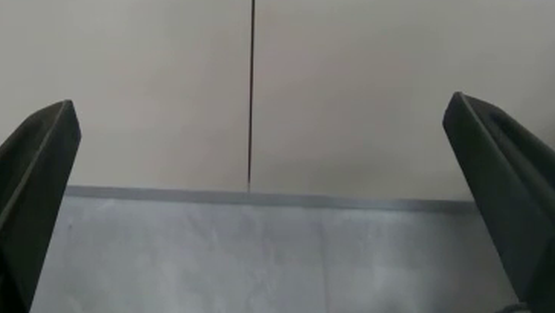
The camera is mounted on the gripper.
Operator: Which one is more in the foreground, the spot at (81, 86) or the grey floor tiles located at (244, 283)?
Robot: The spot at (81, 86)
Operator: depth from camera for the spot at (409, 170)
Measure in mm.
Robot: 684 mm
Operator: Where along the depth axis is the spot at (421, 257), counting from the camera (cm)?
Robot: 79 cm
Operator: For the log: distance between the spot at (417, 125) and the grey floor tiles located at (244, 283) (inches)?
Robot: 13 in
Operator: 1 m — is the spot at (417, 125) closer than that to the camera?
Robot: Yes
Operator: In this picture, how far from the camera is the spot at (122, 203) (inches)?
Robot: 32 in
